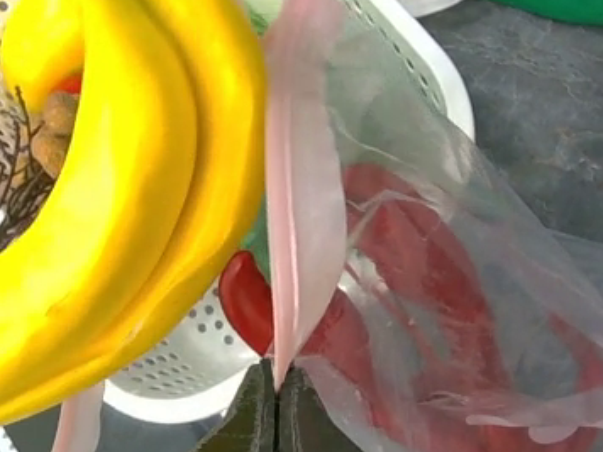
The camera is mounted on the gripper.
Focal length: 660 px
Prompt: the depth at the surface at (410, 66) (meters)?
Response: approx. 0.333 m

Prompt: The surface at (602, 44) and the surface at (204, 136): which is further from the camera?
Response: the surface at (602, 44)

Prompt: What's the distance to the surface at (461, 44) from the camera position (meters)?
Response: approx. 0.402 m

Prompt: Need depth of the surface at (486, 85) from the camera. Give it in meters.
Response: approx. 0.390 m

